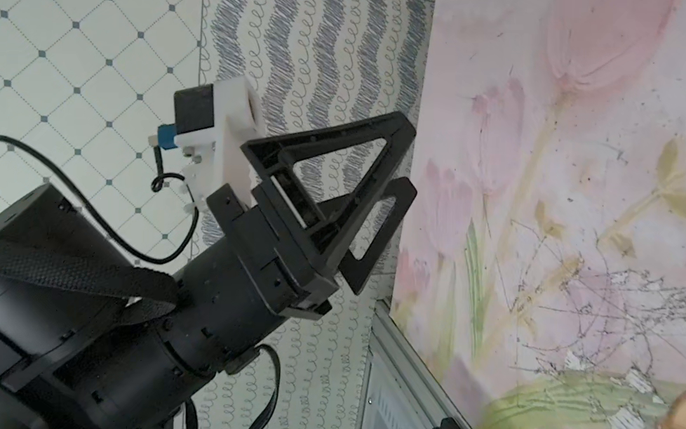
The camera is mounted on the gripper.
<question>Need the camera-distance difference: the point at (x=540, y=95) minus the point at (x=596, y=194). Use cm.</question>
<answer>5.2 cm</answer>
<question>Need the camera-distance difference: the point at (x=193, y=12) minus the point at (x=113, y=278). Use cm.</question>
<answer>28.0 cm</answer>
<question>Need the camera-distance difference: the point at (x=447, y=378) minus the point at (x=85, y=411). Use cm.</question>
<answer>27.7 cm</answer>
<question>Range to the point at (x=455, y=300)? Use cm.</question>
<answer>50.2 cm</answer>
